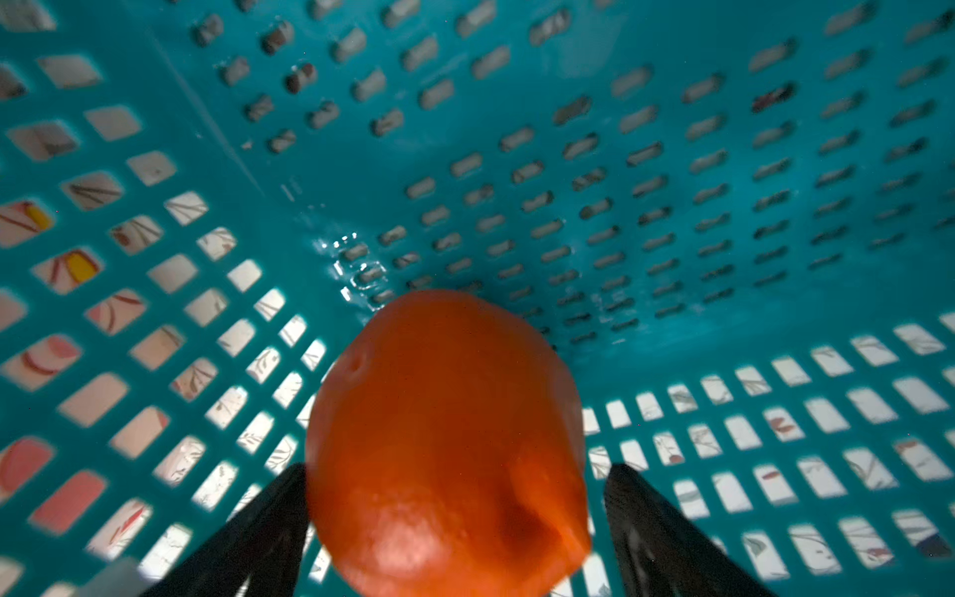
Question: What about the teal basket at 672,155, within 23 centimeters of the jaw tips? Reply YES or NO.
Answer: YES

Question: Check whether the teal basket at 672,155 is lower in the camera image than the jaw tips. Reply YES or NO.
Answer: NO

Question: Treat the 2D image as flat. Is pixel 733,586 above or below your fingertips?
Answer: below

